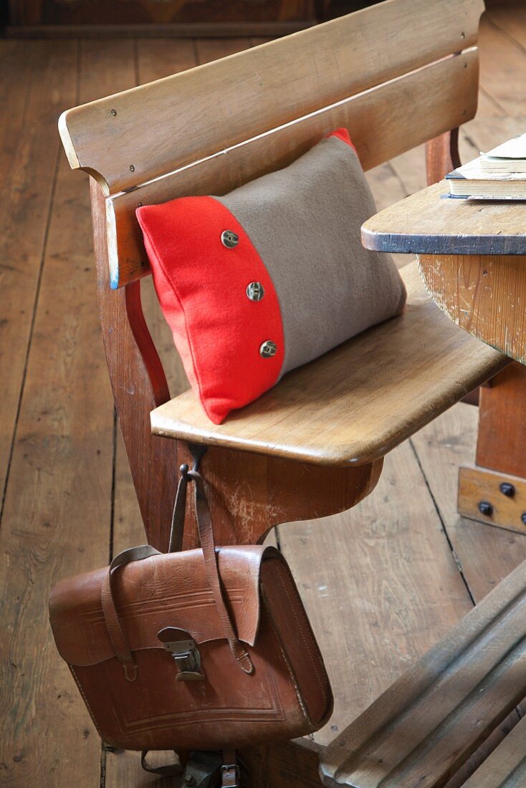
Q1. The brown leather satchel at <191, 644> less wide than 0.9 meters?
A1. Yes

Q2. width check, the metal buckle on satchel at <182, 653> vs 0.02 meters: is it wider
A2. Yes

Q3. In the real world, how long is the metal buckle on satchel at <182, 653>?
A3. 0.08 meters

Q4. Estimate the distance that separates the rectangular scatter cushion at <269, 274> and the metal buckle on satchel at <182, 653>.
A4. 0.51 meters

